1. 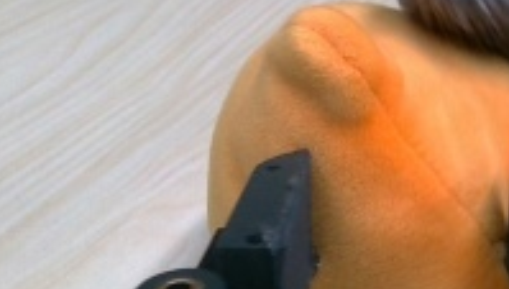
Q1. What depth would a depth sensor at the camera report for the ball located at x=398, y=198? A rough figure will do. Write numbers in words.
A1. Eighty-seven millimetres.

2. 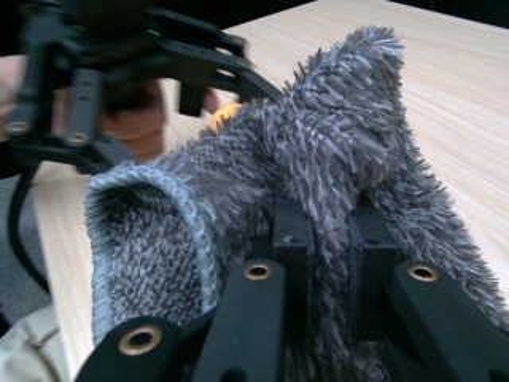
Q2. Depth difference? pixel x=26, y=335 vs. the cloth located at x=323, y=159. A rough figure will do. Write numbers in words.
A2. Two hundred forty-two millimetres.

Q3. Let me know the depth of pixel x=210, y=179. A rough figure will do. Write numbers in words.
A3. Ninety-five millimetres.

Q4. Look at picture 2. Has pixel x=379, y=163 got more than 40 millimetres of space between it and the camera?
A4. Yes.

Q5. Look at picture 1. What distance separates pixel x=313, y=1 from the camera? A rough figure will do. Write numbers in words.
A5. Three hundred sixty-four millimetres.

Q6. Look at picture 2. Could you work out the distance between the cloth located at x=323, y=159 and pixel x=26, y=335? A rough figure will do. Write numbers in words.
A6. Three hundred fifty-five millimetres.

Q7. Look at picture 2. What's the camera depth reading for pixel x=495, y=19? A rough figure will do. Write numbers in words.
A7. One thousand three hundred millimetres.

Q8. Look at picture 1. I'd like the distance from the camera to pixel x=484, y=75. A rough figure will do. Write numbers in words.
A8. One hundred three millimetres.

